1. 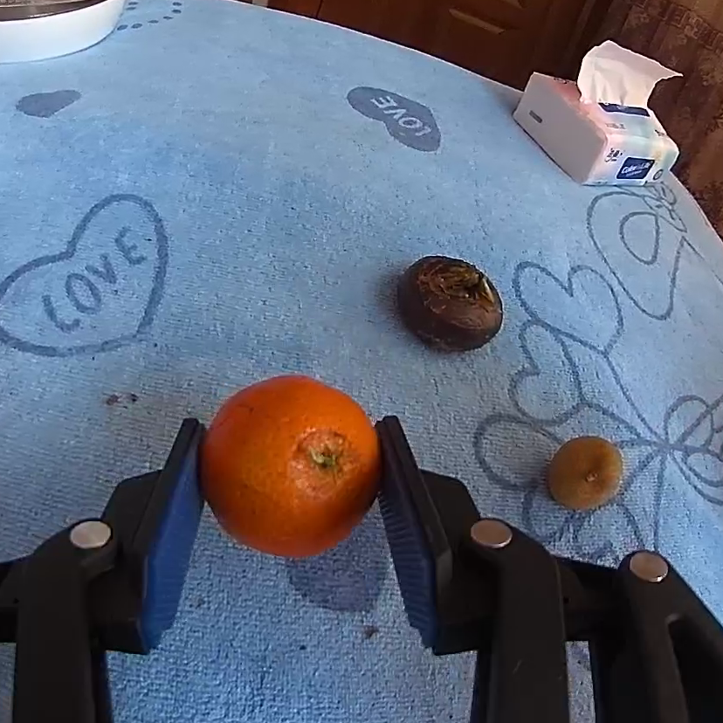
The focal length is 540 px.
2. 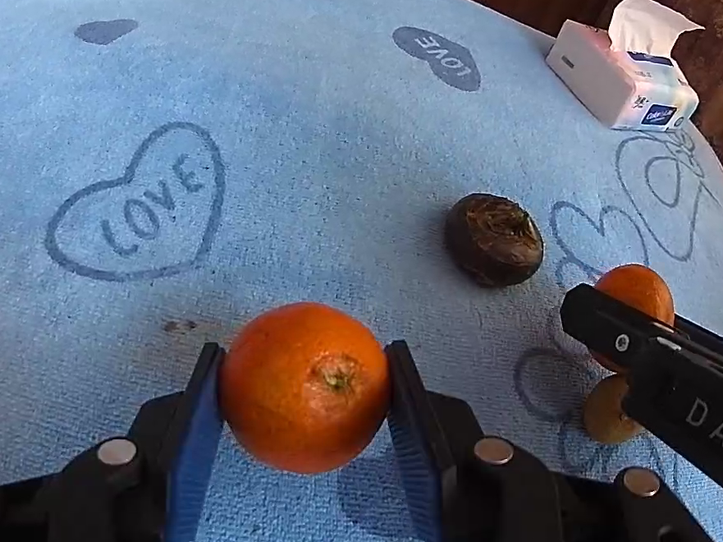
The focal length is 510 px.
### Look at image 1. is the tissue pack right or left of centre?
Right

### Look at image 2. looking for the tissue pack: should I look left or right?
Right

